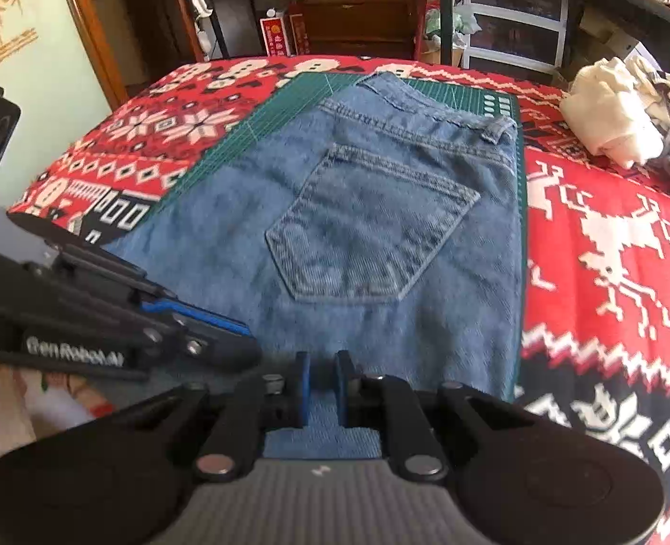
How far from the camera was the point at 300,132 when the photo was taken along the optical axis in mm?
285

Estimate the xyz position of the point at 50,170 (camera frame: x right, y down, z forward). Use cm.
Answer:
(-43.9, -16.0, 40.0)

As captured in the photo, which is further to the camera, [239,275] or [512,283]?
[239,275]

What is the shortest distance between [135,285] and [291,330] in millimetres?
84

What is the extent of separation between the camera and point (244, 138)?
34.5cm

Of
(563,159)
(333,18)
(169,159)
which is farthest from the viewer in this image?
(333,18)

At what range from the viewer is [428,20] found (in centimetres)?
108.9

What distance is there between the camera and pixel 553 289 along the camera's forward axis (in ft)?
0.640

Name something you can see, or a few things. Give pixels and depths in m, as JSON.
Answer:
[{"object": "red knit-pattern cloth", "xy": [619, 229], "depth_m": 0.219}, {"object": "stitched back pocket", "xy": [371, 229], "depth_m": 0.221}]

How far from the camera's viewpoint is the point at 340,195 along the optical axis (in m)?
0.244

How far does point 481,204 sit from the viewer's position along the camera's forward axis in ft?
0.727

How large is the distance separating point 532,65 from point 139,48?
8.524 ft

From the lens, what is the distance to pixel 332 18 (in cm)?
123.9

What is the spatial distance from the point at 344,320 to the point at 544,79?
164.0 cm

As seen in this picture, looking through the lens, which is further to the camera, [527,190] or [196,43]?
[196,43]

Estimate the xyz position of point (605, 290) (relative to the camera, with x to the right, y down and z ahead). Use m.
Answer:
(0.184, 0.012, 0.188)

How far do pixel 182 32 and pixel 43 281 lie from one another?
2.000m

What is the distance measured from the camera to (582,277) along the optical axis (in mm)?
197
